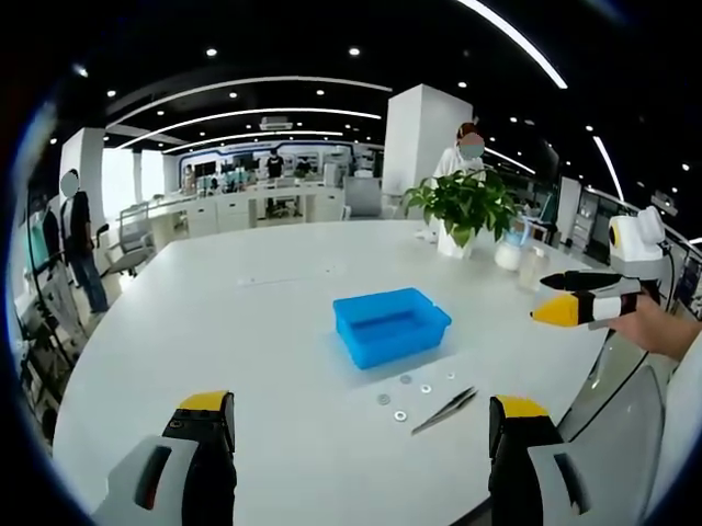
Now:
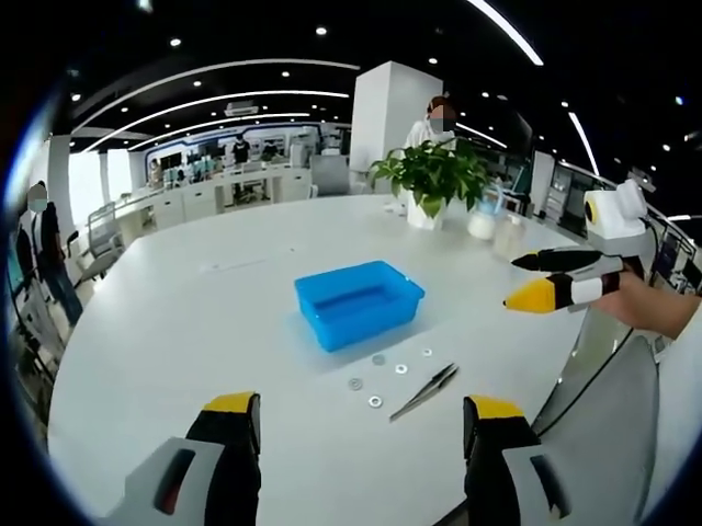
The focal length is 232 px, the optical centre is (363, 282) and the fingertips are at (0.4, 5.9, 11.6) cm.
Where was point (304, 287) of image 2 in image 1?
[341, 308]
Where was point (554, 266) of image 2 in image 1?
[578, 286]
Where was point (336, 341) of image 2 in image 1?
[368, 360]
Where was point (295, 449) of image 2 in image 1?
[322, 456]
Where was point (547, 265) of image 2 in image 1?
[572, 286]
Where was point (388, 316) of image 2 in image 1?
[417, 340]
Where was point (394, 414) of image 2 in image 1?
[416, 428]
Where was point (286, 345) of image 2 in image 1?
[321, 361]
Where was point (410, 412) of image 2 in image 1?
[431, 427]
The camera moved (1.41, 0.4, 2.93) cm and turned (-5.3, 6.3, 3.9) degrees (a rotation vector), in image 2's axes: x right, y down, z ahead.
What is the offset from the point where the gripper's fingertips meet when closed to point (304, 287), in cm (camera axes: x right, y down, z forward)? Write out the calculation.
Same point in image 1: (341, 308)
Lens distortion: too large to triangulate
Depth by eye ≈ 35.7 cm
Right of the camera ≈ -9.3 cm
Down from the camera ≈ 0.7 cm
Offset = (right, down, depth) - fingertips = (-9.3, 0.7, 35.7) - (0.4, 5.9, 11.6) = (-9.7, -5.2, 24.1) cm
If I closed now, would that point be between the fingertips? no
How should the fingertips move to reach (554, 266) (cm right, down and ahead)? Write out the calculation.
Same point in image 1: (578, 286)
Lens distortion: too large to triangulate
Depth by eye ≈ 19.9 cm
Right of the camera ≈ 21.9 cm
Down from the camera ≈ -1.9 cm
Offset = (right, down, depth) - fingertips = (21.9, -1.9, 19.9) - (0.4, 5.9, 11.6) = (21.5, -7.8, 8.3) cm
If I closed now, would that point be between the fingertips? no
